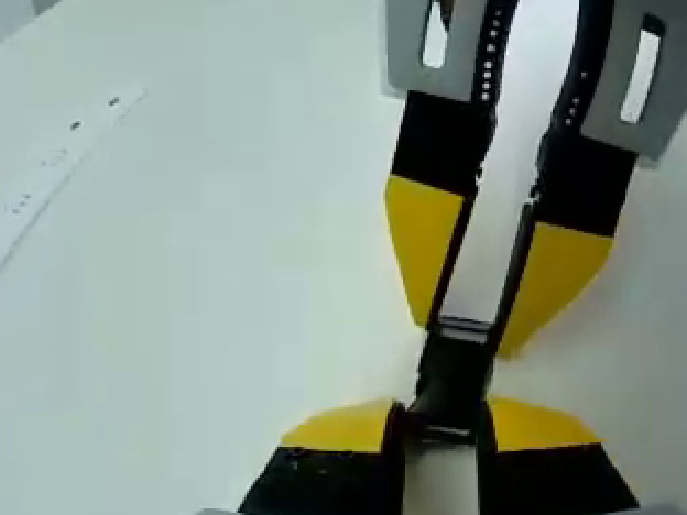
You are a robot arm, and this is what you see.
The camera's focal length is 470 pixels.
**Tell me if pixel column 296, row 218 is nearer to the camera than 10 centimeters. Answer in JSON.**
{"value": false}

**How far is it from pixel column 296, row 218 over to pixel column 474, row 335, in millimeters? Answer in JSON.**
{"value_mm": 89}

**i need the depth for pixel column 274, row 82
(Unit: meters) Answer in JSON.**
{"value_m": 0.273}

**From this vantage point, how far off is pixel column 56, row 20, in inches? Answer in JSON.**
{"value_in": 23.4}

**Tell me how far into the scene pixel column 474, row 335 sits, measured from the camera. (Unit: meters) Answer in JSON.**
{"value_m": 0.138}

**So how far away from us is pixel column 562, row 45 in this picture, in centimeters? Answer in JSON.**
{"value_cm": 25.3}

